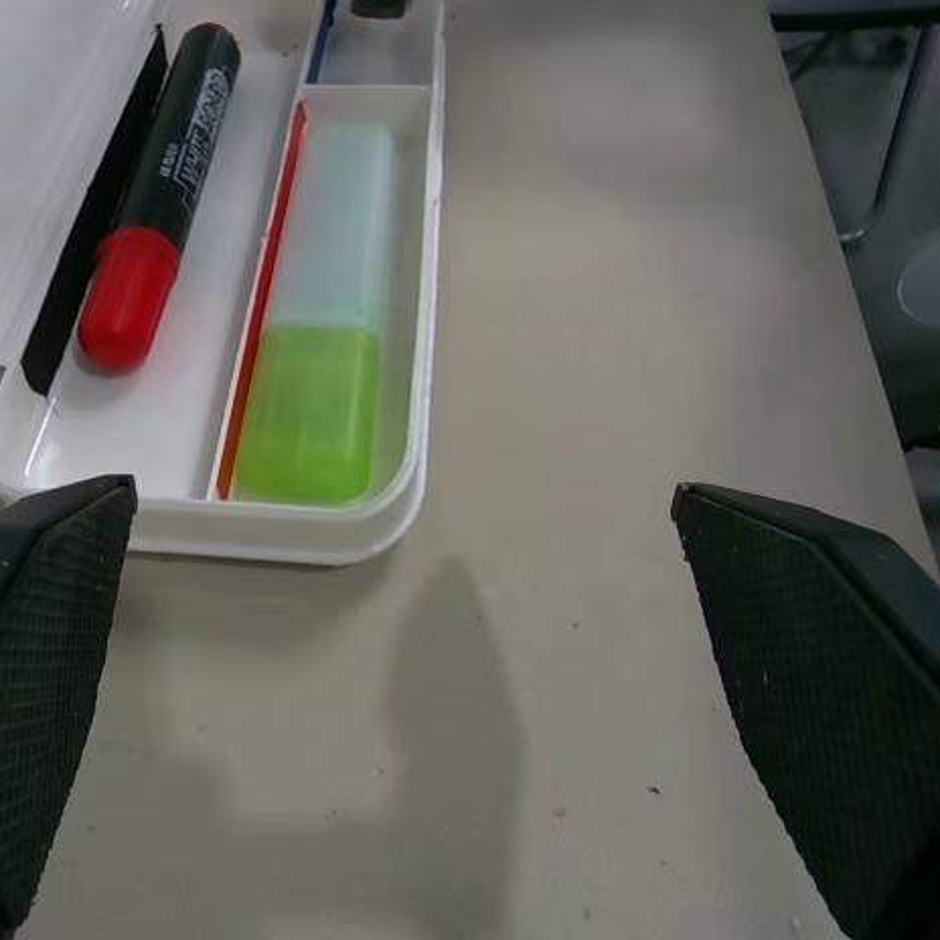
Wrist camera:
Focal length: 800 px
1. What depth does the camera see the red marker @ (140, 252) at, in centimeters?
The depth is 17.8 centimeters.
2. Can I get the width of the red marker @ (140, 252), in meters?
Best guess: 0.016 meters.
